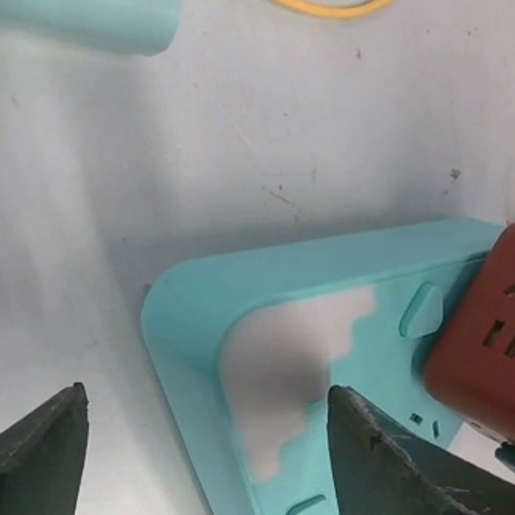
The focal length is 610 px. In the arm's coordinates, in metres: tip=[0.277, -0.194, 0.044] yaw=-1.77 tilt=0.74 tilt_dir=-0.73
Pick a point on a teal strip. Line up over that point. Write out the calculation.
Teal strip: at (223, 297)
Spot straight below the gripper: (205, 396)
Gap right in the image ≈ 0.002 m
Gap up in the image ≈ 0.027 m
Image right, in the arm's axes = (cos(yaw), sin(yaw)) = (cos(-1.77), sin(-1.77)) = (-0.198, -0.980)
Image up, in the arm's axes = (-sin(yaw), cos(yaw)) = (0.980, -0.198)
Move = gap right × image right + gap up × image up = 0.002 × (-0.198, -0.980) + 0.027 × (0.980, -0.198) = (0.026, -0.007) m
New position = tip + move = (0.277, -0.194) + (0.026, -0.007) = (0.303, -0.201) m
Length of the move = √(0.026² + (-0.007)²) = 0.027 m
Already lined up (within 0.02 m)? 0.027 ≥ 0.02, so no
